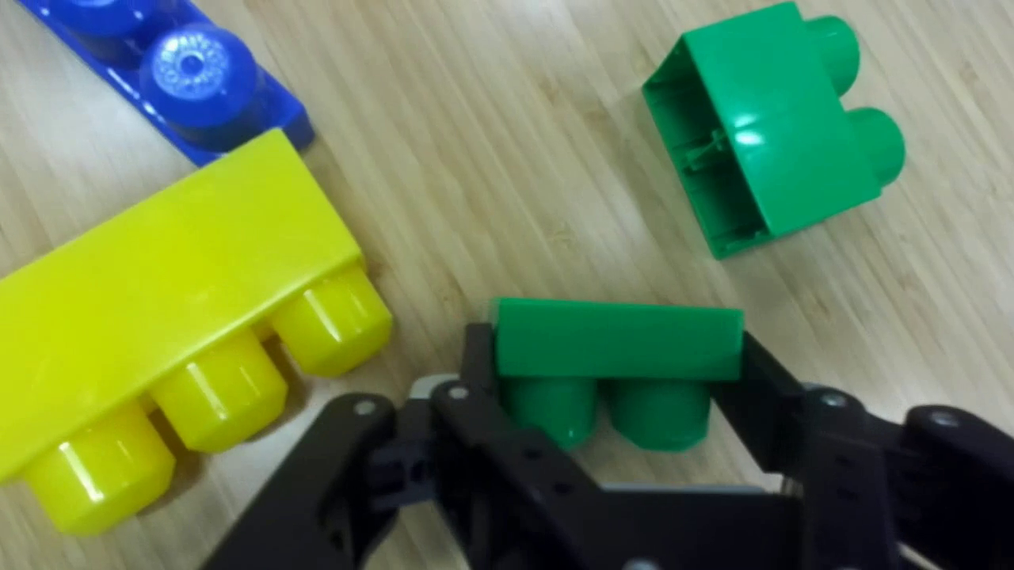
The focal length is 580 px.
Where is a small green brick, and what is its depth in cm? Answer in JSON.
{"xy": [618, 340], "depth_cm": 14.6}
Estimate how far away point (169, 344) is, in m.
0.133
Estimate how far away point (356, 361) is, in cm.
15.7
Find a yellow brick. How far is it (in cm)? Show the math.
Pixel: (182, 261)
Edge pixels: (101, 224), (226, 449)
Size in the image = √((226 − 101)² + (449 − 224)²) = 257 px
Real size ≈ 6.0 cm
Depth = focal length × real size / size in the image = 580 × 6.0 / 257 = 13.5 cm
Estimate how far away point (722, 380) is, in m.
0.161
